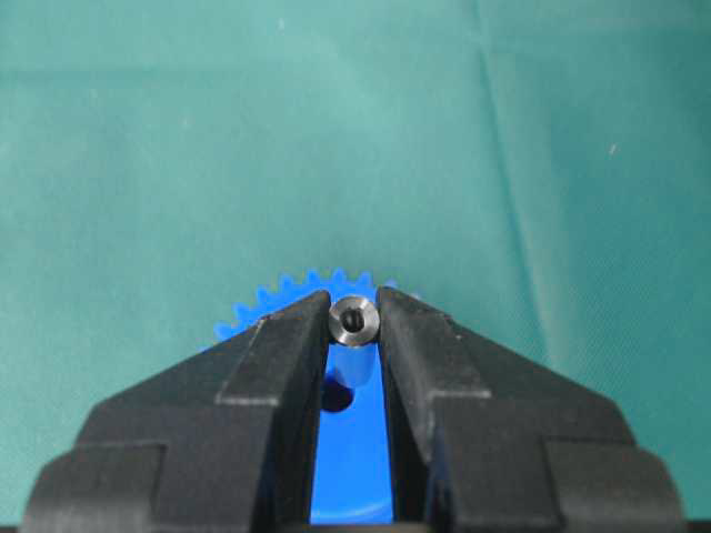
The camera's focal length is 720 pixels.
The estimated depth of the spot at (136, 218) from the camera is 9.1 inches.
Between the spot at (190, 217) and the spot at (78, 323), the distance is 1.9 inches.
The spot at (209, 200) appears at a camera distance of 9.2 inches.
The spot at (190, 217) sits 9.1 inches from the camera.
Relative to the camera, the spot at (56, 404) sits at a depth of 8.4 inches.
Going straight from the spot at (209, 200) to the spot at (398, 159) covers 2.5 inches.
